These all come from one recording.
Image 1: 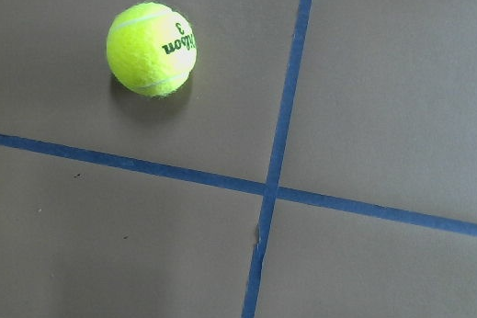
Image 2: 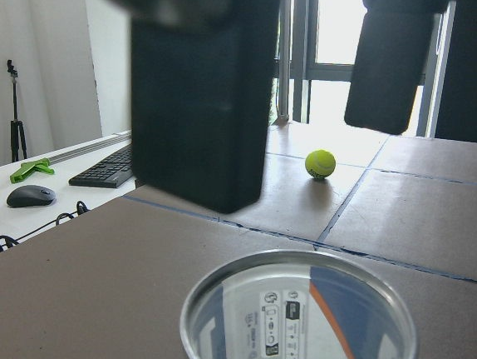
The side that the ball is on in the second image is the right.
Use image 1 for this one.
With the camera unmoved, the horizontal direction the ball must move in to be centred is right.
